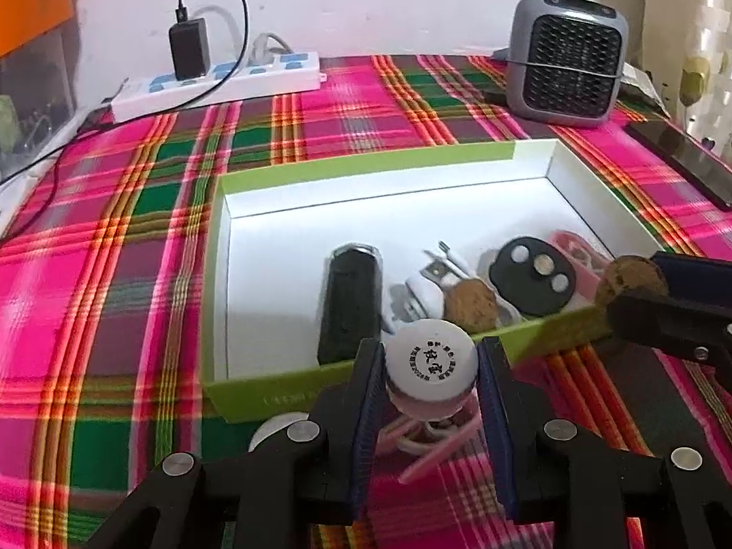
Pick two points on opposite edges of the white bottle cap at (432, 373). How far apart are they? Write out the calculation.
True size ~ 2.9 cm
Endpoints: (427, 318), (437, 418)
Size in pixels = sqrt((437 - 427)**2 + (418 - 318)**2) = 100 px
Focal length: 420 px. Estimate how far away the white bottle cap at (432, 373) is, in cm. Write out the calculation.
Distance from the camera = focal length * true size / size in pixels = 420 * 2.9 / 100 = 12.2 cm
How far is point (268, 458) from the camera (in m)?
0.069
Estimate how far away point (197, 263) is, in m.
0.230
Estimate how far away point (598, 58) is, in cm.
35.7
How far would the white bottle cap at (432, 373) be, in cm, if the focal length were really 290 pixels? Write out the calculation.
Distance from the camera = focal length * true size / size in pixels = 290 * 2.9 / 100 = 8.4 cm
